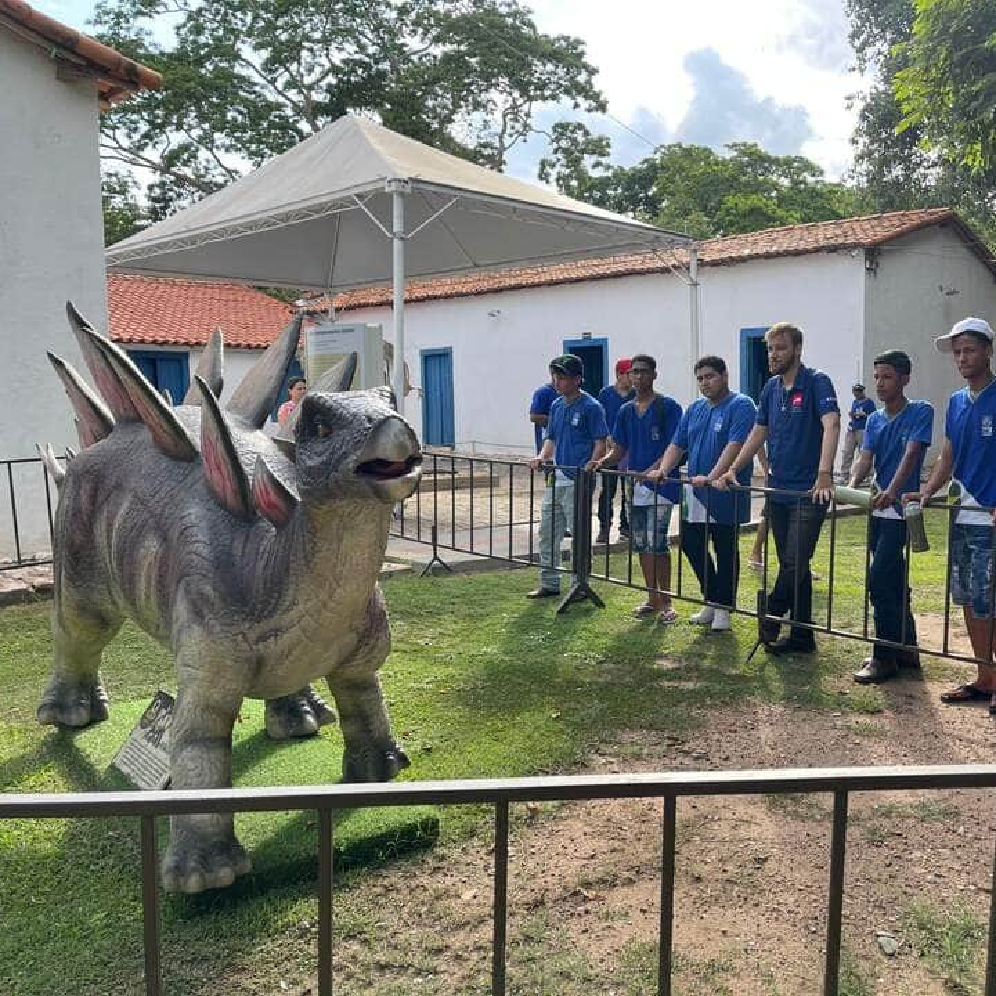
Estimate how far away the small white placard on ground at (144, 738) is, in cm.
331.8
